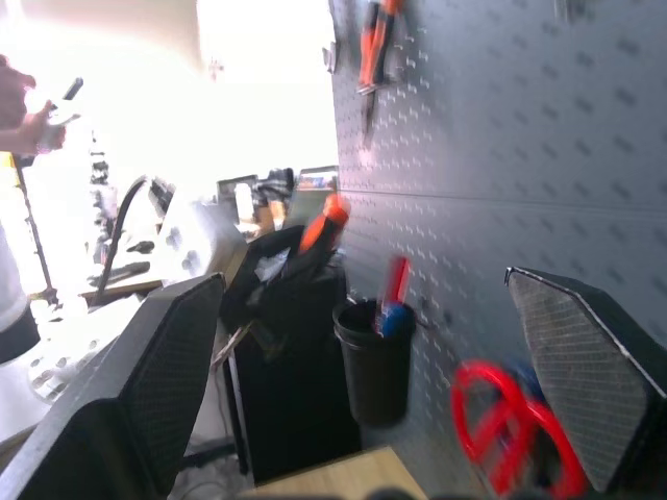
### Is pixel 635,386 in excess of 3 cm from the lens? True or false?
True

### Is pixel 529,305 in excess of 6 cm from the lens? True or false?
True

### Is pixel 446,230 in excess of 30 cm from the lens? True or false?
True

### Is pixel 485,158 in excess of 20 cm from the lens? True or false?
True

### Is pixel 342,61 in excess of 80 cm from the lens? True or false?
False

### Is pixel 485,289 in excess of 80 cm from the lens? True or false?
False

